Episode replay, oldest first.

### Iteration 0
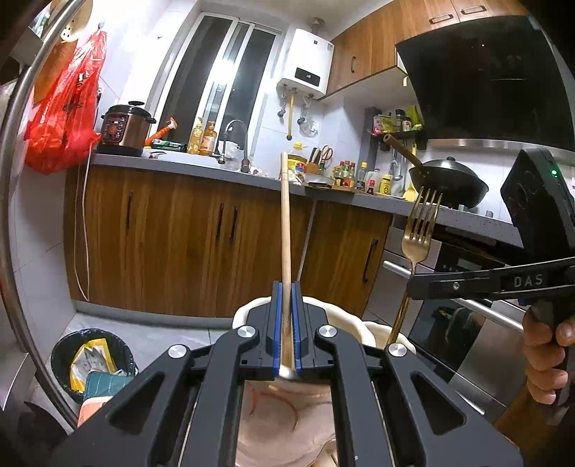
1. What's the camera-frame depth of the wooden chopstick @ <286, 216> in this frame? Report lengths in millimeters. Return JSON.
{"value_mm": 165}
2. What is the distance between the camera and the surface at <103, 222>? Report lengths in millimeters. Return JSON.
{"value_mm": 710}

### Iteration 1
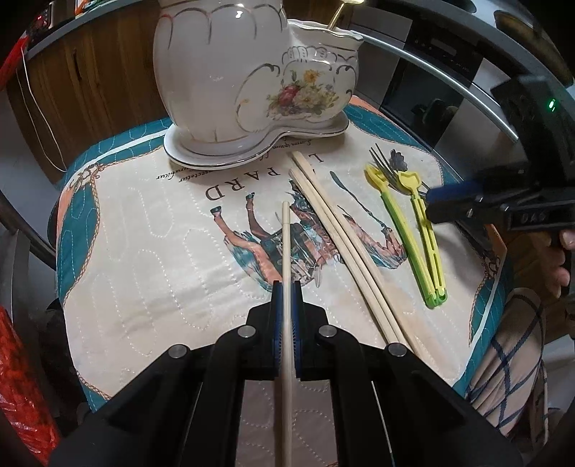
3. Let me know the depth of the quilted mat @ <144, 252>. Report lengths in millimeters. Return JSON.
{"value_mm": 125}
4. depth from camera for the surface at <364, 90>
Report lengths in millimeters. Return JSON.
{"value_mm": 517}

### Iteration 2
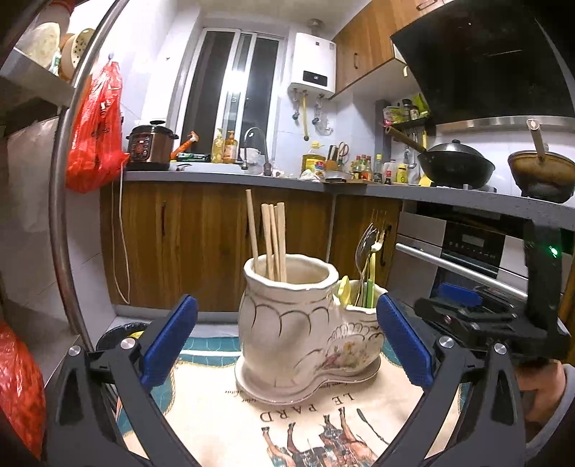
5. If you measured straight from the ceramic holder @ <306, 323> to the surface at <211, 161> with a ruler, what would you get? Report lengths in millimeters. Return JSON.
{"value_mm": 1544}
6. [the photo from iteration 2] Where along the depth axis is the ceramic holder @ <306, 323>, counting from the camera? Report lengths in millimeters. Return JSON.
{"value_mm": 166}
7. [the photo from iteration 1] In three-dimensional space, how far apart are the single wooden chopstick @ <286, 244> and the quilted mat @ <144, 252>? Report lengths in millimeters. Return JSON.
{"value_mm": 95}
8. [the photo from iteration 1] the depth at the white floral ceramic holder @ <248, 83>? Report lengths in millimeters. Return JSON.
{"value_mm": 104}
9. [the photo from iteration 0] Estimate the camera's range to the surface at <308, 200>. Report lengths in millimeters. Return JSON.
{"value_mm": 1062}
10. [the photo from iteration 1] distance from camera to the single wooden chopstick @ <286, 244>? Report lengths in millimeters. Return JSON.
{"value_mm": 141}
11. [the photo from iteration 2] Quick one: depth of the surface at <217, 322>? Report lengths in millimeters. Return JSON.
{"value_mm": 1104}
